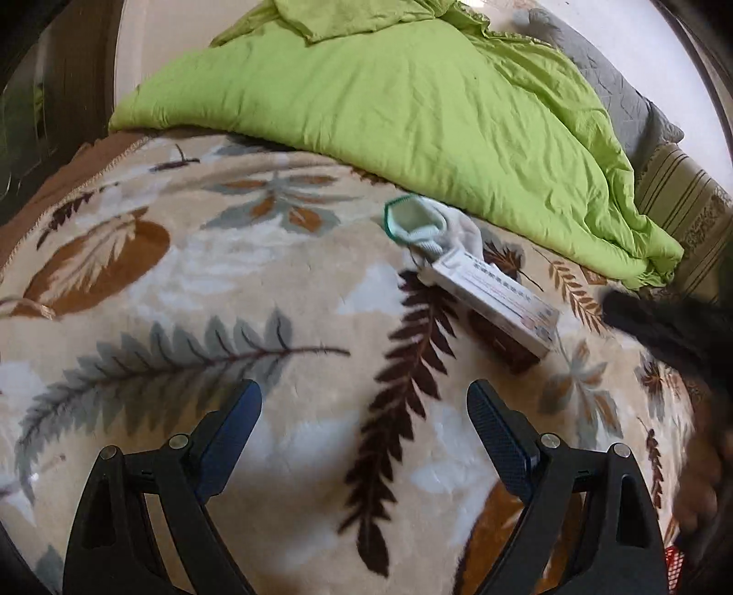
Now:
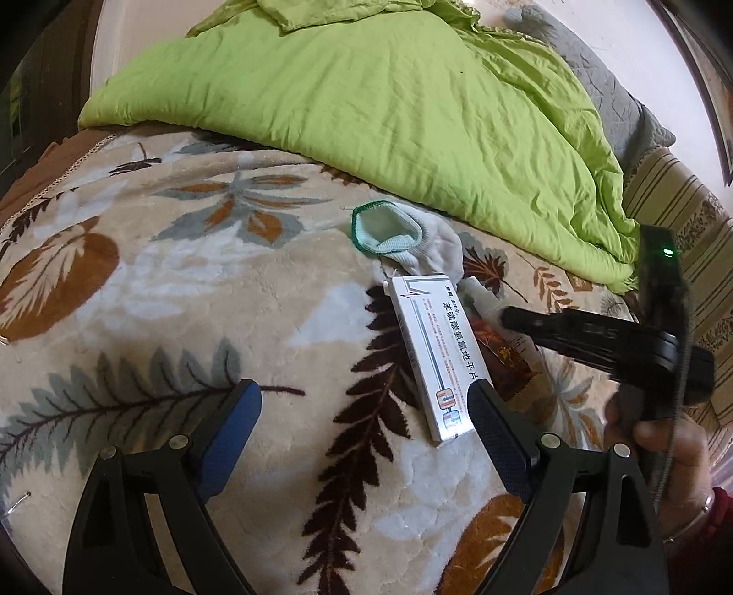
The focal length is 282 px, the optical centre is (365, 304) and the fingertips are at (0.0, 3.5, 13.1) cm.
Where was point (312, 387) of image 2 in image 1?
[356, 349]
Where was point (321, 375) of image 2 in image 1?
[364, 339]
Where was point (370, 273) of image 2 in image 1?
[401, 258]
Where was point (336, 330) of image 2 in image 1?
[376, 303]
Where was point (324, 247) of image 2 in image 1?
[361, 235]
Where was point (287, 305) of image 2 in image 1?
[333, 280]
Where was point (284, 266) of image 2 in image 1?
[327, 249]
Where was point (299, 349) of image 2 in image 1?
[344, 317]
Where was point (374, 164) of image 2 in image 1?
[399, 165]
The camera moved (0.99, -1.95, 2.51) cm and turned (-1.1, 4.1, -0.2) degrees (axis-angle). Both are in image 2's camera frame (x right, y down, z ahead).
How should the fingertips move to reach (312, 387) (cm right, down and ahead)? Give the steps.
Match in image 1: (356, 349)
Lens distortion: too large to triangulate
Estimated depth ≈ 14.1 cm
Right of the camera ≈ -2.7 cm
Down from the camera ≈ 4.3 cm
Offset = (right, down, depth) - fingertips = (-2.7, 4.3, 14.1) - (0.0, 3.5, 13.1) = (-2.7, 0.8, 1.0) cm
Between the fingers? maybe
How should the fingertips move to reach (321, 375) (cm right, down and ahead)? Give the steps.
Match in image 1: (364, 339)
Lens distortion: small
With the camera's turn undone = (364, 339) rotated by (1.1, -4.1, 0.2) degrees = (344, 334)
Disparity in y = 334 - 375 = -41 px
Pixels from centre = 334 - 304 = 30 px
Depth = (focal length × move down - pixels from centre × move ahead) / disparity = (282 × (-1.95) - 30 × 2.51) / (-41) = (-549.9 - 75.3) / (-41) = -625.2 / (-41) = 15.2 cm
Right of the camera = (x - centre x) × depth / focal length = (321 - 365) × 15.2 / 282 = -2.4 cm
Down from the camera = (y - centre y) × depth / focal length = (375 - 304) × 15.2 / 282 = 3.8 cm
Offset = (right, down, depth) - fingertips = (-2.4, 3.8, 15.2) - (0.0, 3.5, 13.1) = (-2.4, 0.3, 2.1) cm
Between the fingers? no
